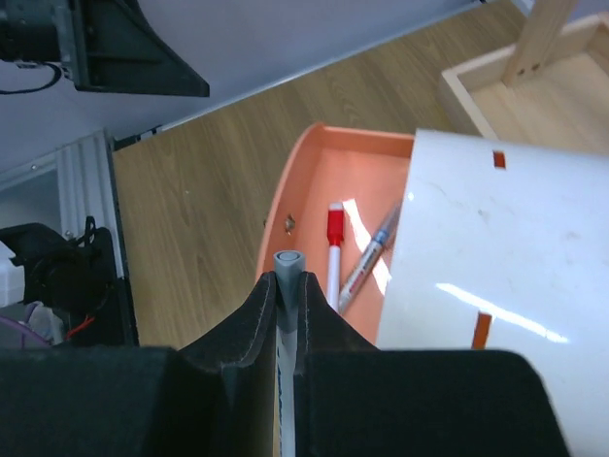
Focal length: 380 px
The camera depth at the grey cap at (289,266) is 5.4 in.
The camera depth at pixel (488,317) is 8.3 in.
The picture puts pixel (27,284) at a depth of 15.9 in.
